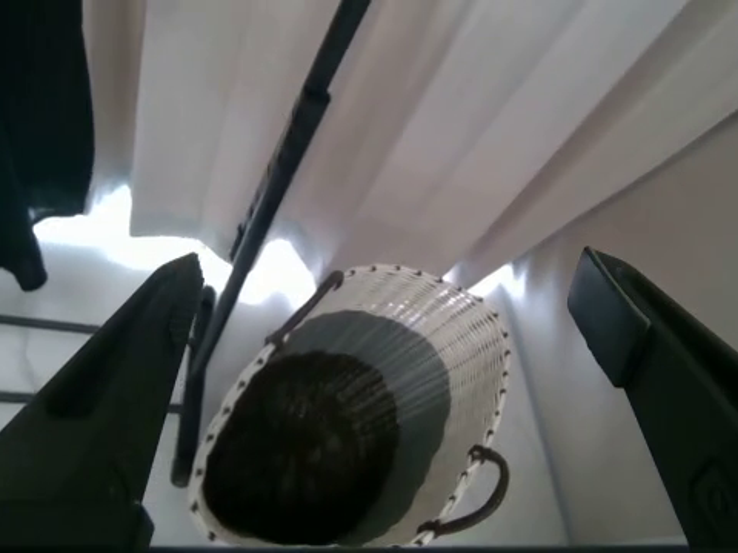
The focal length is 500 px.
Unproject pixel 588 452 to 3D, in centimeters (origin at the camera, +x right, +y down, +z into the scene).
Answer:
(53.0, 42.6, 122.0)

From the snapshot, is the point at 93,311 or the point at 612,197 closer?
the point at 93,311

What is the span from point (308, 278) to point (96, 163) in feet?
1.68

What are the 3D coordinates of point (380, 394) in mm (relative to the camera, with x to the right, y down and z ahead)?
(23, 237, 1011)

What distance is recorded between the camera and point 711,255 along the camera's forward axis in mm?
1075

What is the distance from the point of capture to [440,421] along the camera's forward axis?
0.85 m

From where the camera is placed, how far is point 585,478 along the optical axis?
121.1 centimetres

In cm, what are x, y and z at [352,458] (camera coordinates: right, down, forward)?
(-3.4, 37.7, 103.2)

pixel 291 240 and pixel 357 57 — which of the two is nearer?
pixel 357 57

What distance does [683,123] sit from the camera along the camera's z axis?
96.5 centimetres

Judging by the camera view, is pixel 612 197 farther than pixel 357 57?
Yes

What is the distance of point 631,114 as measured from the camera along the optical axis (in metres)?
0.89

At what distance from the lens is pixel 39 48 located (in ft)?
1.53

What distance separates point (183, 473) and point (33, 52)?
71.7cm

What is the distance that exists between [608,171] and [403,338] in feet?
1.89

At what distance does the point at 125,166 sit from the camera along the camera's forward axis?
944mm

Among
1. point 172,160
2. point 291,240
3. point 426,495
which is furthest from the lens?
point 291,240

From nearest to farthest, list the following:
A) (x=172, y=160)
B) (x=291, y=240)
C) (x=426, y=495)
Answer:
(x=426, y=495), (x=172, y=160), (x=291, y=240)

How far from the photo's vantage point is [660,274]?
115.8 cm

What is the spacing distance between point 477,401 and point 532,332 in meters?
0.72

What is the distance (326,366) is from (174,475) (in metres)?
0.35

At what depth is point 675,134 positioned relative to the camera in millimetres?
999

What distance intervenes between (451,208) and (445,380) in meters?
0.36
